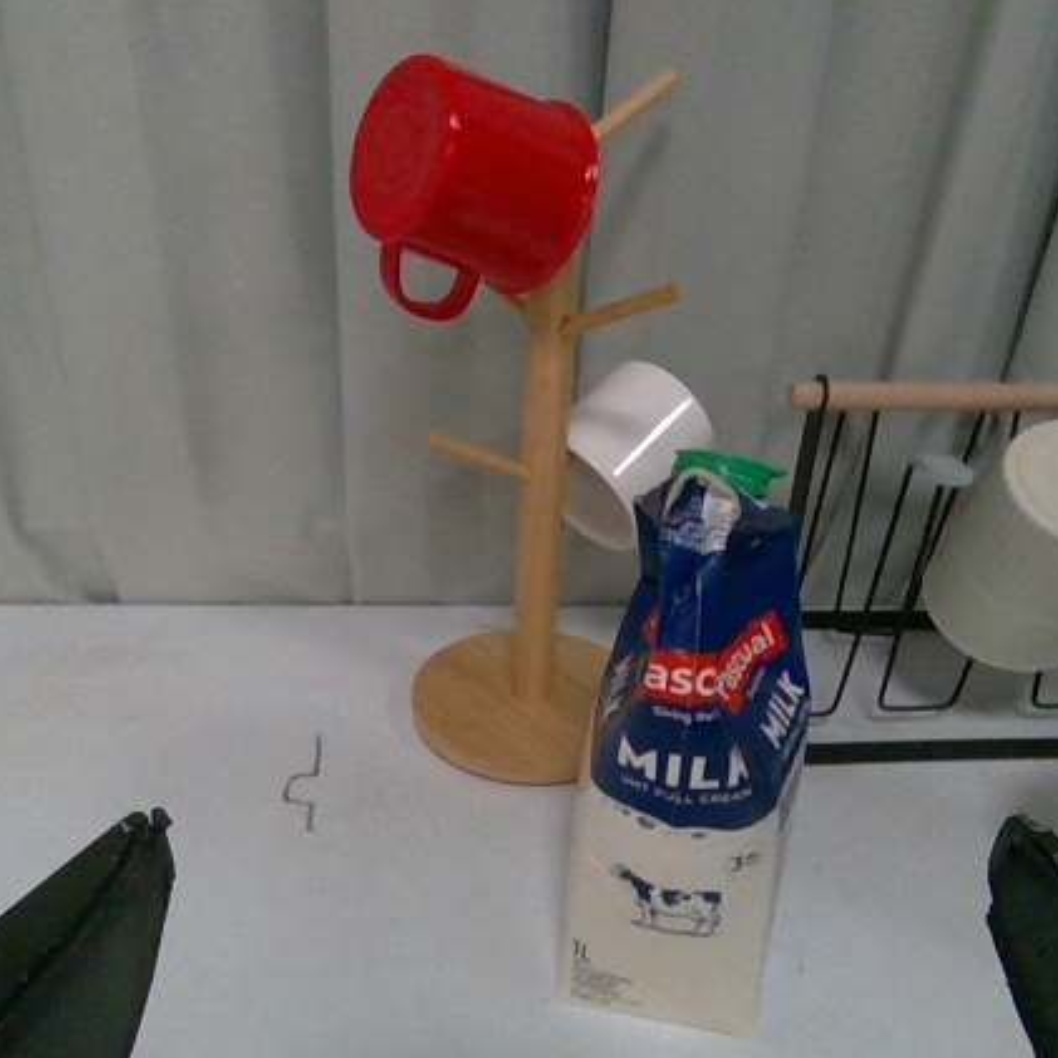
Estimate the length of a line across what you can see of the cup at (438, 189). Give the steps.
True size ~ 9.0 cm
Endpoints: (354, 160), (579, 239)
Size in the image = sqrt((579 - 354)**2 + (239 - 160)**2) = 238 px
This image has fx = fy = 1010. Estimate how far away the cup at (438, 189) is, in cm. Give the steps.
Distance from the camera = focal length * true size / size in the image = 1010 * 9.0 / 238 = 38.2 cm
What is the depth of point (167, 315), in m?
0.50
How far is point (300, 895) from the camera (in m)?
0.43
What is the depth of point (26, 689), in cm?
54.8
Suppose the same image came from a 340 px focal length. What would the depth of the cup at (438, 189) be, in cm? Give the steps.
Distance from the camera = focal length * true size / size in the image = 340 * 9.0 / 238 = 12.9 cm
